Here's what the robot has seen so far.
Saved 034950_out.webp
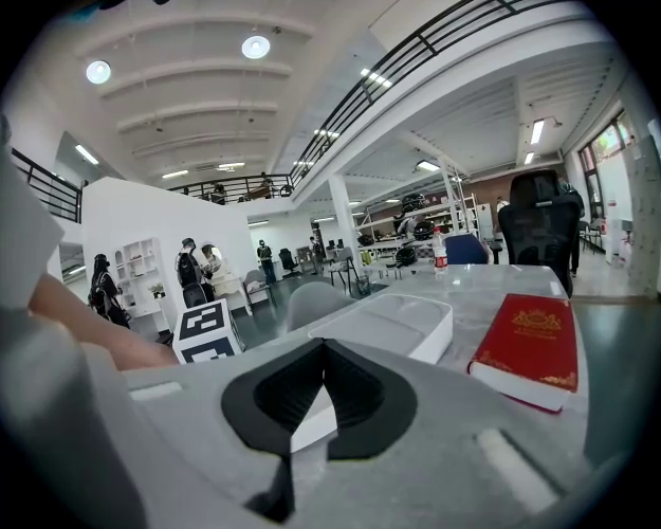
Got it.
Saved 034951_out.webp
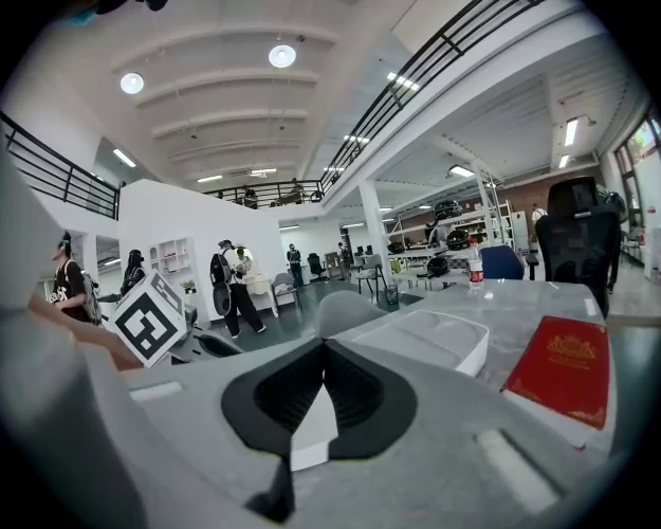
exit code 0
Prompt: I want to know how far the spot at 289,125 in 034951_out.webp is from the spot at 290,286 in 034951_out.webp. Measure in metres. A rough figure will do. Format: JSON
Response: {"answer_m": 6.0}

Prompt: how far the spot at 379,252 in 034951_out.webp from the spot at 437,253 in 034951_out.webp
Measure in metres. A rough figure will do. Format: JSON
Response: {"answer_m": 1.3}

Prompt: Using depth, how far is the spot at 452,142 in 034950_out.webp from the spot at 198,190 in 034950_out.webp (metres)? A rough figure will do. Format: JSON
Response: {"answer_m": 7.3}

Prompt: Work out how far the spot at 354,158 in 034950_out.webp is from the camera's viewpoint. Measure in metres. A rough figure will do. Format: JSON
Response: {"answer_m": 2.6}

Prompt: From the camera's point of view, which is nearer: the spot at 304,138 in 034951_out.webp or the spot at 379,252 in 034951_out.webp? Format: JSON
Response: {"answer": "spot at 379,252 in 034951_out.webp"}

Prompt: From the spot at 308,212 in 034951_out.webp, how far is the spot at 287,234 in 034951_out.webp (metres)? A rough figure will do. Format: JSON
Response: {"answer_m": 1.1}

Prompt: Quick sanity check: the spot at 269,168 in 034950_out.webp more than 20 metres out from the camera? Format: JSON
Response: {"answer": false}

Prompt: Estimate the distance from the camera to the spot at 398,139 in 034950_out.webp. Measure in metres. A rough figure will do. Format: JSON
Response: {"answer_m": 2.3}

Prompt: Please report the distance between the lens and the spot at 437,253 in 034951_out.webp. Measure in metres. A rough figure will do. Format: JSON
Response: {"answer_m": 2.0}

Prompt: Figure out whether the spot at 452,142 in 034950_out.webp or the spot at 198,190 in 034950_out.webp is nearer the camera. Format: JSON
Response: {"answer": "spot at 452,142 in 034950_out.webp"}

